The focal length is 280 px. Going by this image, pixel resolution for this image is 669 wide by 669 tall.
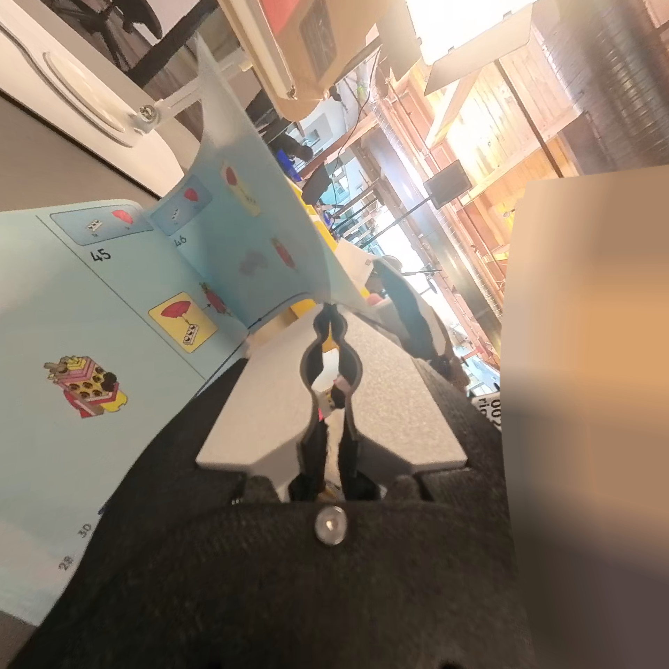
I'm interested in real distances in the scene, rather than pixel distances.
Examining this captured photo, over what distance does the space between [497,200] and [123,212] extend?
20.066ft

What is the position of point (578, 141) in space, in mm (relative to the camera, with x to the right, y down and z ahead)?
(1741, -1377, 2004)

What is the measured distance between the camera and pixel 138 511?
0.182 feet

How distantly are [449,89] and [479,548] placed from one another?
16.856 ft

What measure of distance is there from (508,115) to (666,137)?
2.697 metres

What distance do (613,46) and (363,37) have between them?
7.650 ft

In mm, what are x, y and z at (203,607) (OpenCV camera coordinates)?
(-19, 40, 41)

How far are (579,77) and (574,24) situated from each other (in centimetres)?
27.8

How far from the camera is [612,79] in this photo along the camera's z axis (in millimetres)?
1657

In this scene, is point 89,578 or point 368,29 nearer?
point 89,578

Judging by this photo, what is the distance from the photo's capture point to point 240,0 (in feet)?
0.726

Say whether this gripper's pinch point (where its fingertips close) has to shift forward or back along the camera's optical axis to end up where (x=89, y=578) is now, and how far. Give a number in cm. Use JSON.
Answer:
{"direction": "back", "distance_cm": 10.5}

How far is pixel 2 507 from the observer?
0.261ft

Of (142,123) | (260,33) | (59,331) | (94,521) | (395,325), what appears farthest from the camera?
(142,123)

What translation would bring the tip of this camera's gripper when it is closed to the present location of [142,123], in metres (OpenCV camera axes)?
(-0.211, -0.216, 0.155)

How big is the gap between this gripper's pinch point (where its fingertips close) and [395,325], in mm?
74

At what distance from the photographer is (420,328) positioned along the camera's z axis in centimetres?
20.2

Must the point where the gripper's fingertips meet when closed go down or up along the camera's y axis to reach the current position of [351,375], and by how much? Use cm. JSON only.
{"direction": "down", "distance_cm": 3.0}

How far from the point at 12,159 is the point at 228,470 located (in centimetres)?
21.0

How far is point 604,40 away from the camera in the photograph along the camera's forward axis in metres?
1.599

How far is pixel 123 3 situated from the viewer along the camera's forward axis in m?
2.026

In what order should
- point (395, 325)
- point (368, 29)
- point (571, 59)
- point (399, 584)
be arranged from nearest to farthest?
1. point (399, 584)
2. point (395, 325)
3. point (368, 29)
4. point (571, 59)

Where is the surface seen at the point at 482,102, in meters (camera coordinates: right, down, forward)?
(2.080, -3.249, 3.938)

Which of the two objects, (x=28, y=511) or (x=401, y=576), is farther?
(x=28, y=511)

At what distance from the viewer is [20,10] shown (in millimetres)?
235

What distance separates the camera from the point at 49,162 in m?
0.172

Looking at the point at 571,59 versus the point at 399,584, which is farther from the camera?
the point at 571,59
